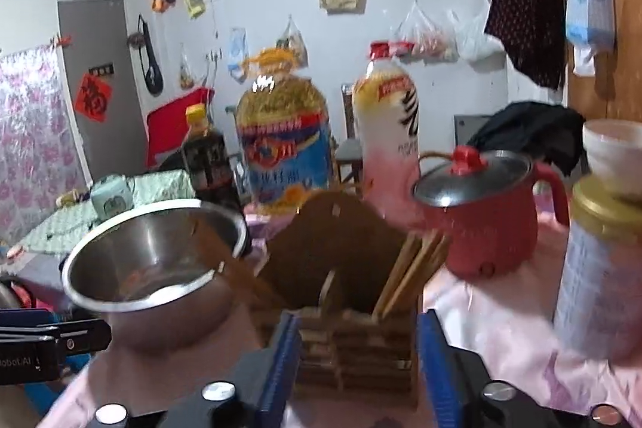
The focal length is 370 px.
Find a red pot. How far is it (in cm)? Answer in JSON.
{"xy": [476, 198], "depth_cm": 41.2}
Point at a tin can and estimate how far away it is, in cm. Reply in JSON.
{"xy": [619, 257], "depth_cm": 27.1}
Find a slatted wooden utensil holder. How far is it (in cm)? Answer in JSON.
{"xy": [330, 262], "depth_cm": 32.4}
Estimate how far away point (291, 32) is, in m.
2.36
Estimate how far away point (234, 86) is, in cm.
262.9
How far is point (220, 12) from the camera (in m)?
2.35
